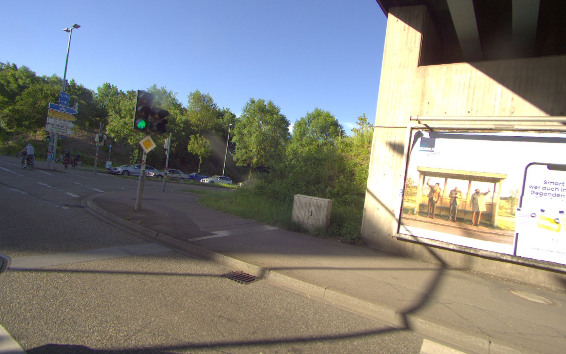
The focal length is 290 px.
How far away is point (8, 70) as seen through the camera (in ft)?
169

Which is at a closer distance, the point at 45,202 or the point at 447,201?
the point at 447,201

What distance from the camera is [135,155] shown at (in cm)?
4529

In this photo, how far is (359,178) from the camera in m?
11.3

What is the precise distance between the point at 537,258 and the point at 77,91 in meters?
71.6

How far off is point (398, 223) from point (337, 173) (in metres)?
5.64

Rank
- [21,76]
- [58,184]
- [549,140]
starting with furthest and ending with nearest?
[21,76]
[58,184]
[549,140]

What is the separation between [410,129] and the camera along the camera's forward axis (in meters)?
7.15

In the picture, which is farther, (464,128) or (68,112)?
(68,112)

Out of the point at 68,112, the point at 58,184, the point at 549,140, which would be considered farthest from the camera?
the point at 68,112

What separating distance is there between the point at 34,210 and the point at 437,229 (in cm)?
993

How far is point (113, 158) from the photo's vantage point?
46058 mm

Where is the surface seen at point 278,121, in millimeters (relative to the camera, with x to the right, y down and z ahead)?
(-481, -4963, 23900)

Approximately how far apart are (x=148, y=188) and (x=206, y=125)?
153ft

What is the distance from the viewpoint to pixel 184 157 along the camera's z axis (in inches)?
2139

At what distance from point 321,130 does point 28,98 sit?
42.4 m

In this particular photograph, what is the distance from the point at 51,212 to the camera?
7.46 m

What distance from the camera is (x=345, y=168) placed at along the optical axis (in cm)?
1257

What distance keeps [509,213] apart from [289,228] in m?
5.28

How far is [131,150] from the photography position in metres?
45.4

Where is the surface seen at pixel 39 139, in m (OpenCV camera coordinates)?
(-35.88, -6.43, 42.70)

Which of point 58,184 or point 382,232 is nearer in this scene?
point 382,232

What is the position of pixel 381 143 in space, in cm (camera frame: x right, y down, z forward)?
(256, -103, 761)
